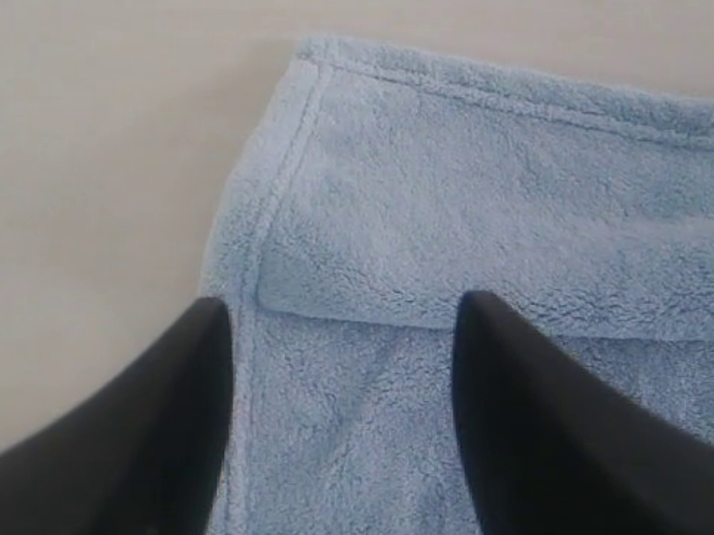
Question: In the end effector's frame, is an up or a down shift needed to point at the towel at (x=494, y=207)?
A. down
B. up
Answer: A

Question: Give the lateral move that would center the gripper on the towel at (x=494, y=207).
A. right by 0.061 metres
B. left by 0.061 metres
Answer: A

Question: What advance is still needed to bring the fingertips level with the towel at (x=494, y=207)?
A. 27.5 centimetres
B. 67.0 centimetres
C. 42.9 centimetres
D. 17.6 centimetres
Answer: D

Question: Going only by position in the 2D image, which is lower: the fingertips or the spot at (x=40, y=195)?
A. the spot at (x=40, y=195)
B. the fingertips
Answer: B

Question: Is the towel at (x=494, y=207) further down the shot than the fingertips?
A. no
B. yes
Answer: A

